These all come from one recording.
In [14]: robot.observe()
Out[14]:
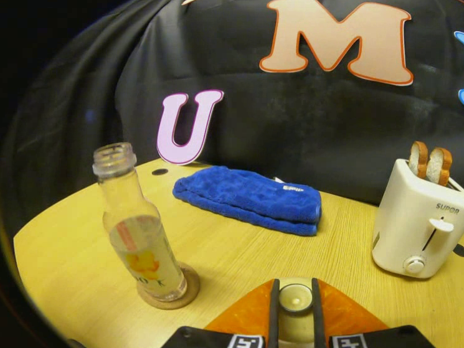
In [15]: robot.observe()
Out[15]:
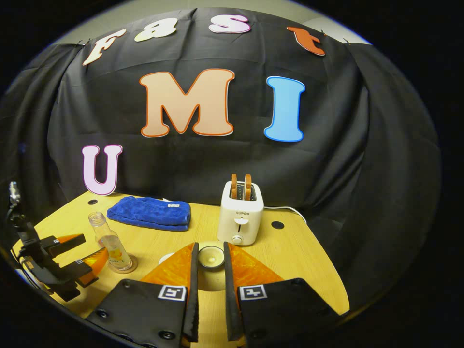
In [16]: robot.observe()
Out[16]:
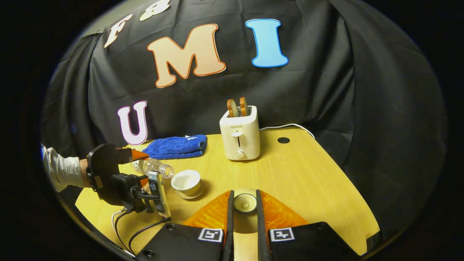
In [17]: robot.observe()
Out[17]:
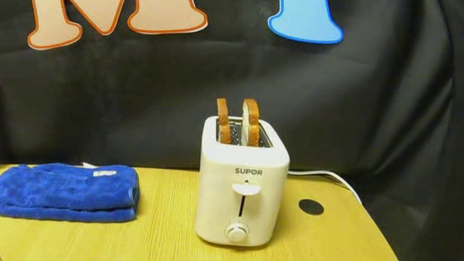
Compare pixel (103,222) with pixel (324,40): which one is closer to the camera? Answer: pixel (103,222)
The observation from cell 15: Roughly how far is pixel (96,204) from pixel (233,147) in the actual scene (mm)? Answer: 712
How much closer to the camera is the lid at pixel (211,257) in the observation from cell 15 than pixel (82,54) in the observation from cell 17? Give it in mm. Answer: 419
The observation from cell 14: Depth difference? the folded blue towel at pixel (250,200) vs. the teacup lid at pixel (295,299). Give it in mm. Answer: 290
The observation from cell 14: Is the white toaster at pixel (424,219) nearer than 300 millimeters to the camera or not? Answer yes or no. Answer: yes
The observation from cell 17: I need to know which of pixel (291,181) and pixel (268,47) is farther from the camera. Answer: pixel (291,181)
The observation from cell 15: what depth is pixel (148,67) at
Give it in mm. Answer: 435
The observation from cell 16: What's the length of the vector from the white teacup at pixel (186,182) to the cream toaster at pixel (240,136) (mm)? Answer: 229
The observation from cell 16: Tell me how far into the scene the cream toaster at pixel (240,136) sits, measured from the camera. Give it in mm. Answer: 430
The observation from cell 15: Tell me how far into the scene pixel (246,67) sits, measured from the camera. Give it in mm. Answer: 477
